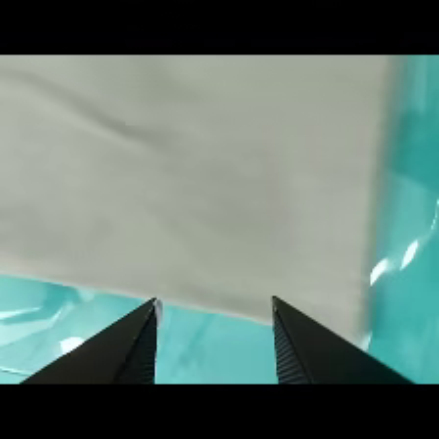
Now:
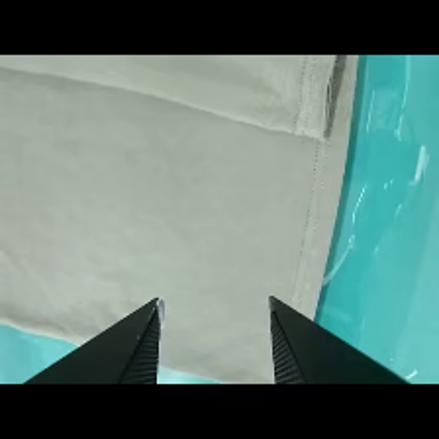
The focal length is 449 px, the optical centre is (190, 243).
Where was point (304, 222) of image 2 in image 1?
out of view
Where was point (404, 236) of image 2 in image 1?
out of view
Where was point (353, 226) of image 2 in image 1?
out of view
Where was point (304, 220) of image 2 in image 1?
out of view
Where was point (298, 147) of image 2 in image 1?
out of view
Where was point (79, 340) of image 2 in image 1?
[64, 256]
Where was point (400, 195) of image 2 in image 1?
out of view
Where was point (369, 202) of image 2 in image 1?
out of view
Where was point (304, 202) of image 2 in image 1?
out of view
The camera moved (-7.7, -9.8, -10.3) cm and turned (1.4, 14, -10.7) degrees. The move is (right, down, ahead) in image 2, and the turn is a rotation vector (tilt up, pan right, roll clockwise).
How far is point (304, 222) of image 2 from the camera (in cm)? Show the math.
Match in image 1: out of view, so can't triangulate
Depth ≈ 31.0 cm
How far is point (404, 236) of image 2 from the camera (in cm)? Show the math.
Match in image 1: out of view, so can't triangulate
Depth ≈ 29.7 cm
